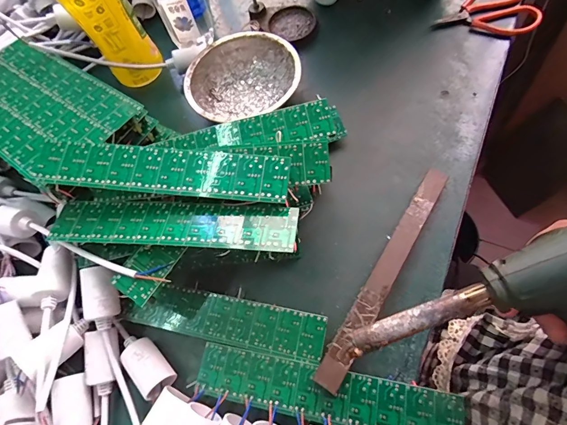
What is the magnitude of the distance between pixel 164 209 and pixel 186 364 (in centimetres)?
14.1

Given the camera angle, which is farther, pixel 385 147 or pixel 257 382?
pixel 385 147

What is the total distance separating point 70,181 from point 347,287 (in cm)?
24.8

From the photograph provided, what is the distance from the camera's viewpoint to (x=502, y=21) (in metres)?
0.402

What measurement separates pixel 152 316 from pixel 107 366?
5.1 cm

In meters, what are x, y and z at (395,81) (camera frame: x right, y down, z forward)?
(0.131, -0.153, 0.403)

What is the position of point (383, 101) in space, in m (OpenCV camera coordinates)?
(0.113, -0.127, 0.394)

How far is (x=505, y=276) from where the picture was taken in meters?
0.191

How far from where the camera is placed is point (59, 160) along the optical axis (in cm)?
28.1

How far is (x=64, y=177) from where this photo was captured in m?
0.275

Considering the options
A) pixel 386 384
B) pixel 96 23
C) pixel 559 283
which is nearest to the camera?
pixel 559 283

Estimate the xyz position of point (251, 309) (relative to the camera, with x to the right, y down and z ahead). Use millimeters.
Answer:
(-28, 84, 301)

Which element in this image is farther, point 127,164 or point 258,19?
point 258,19

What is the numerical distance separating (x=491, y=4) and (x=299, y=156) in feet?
1.092

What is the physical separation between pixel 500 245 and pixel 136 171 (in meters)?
1.079

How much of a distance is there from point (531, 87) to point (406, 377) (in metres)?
1.233

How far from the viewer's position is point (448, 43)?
40.5 cm

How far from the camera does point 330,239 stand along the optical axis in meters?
0.331

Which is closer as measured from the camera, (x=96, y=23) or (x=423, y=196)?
(x=423, y=196)

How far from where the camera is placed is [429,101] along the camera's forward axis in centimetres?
38.2

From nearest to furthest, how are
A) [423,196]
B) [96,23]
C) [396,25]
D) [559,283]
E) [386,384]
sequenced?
[559,283] → [386,384] → [423,196] → [96,23] → [396,25]

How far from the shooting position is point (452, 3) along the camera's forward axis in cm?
43.0

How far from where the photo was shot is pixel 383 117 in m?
0.382
